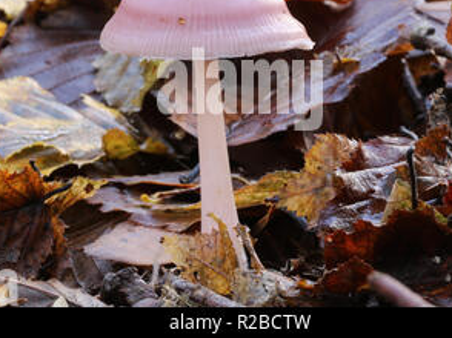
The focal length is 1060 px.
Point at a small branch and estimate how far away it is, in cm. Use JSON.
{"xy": [199, 292], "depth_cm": 21.9}
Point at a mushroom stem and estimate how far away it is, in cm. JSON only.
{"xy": [214, 155], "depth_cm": 25.1}
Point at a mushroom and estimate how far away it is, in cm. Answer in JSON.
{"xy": [208, 29], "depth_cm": 22.6}
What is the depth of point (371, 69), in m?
0.292
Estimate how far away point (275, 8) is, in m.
0.234
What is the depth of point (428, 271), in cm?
22.0
